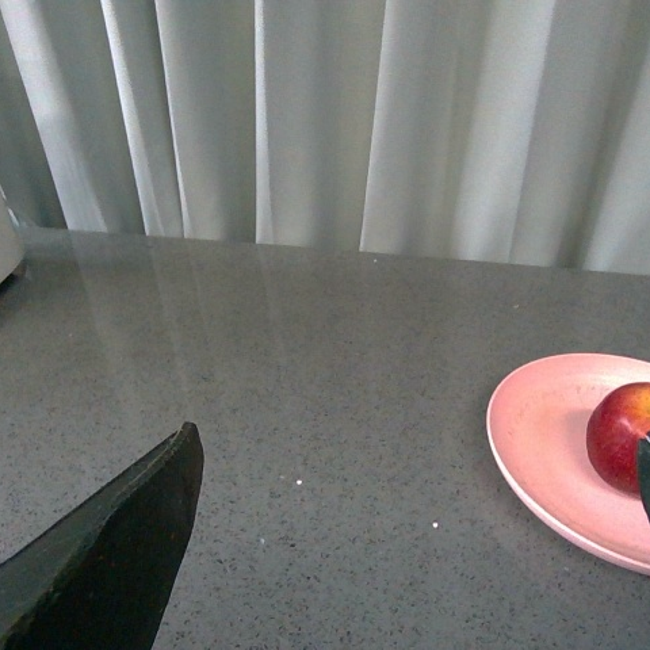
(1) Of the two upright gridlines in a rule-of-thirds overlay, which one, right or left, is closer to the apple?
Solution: right
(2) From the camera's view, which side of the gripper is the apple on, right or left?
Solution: right
